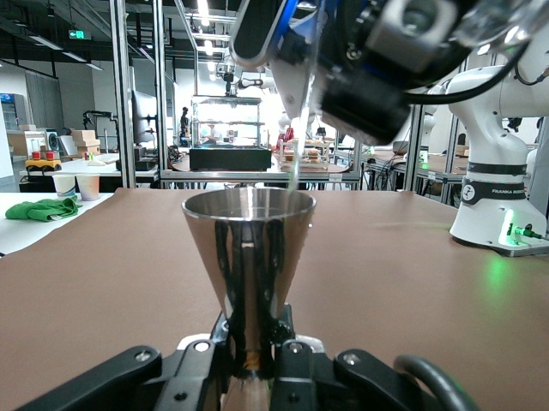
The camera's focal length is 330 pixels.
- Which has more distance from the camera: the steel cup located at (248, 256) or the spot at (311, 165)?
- It would be the spot at (311, 165).
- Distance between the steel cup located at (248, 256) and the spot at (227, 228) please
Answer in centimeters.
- Looks like 1.2 centimetres.
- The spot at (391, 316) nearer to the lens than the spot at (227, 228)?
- No.
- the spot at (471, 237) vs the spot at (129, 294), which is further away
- the spot at (471, 237)
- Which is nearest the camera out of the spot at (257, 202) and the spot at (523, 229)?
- The spot at (257, 202) is closest.
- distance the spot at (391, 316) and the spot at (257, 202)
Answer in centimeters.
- About 38.7 centimetres.
